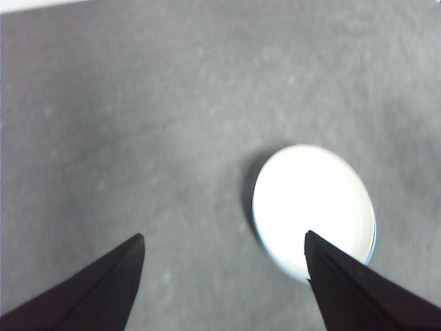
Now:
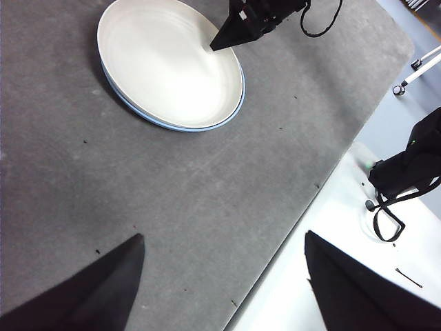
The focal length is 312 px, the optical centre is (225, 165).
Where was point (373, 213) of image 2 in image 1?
out of view
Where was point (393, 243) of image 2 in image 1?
out of view
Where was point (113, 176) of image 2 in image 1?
[238, 313]
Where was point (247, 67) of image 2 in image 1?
[379, 210]
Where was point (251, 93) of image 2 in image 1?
[377, 240]
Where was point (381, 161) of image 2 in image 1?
out of view
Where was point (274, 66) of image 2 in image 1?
[408, 211]
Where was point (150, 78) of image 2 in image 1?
[284, 219]
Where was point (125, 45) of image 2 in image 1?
[269, 186]
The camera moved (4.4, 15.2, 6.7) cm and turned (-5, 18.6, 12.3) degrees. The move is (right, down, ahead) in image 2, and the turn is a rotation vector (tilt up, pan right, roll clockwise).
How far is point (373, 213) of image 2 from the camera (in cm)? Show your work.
Same point in image 1: out of view, so can't triangulate
Depth ≈ 50.4 cm
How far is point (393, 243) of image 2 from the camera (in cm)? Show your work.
Same point in image 1: out of view, so can't triangulate
Depth ≈ 49.8 cm
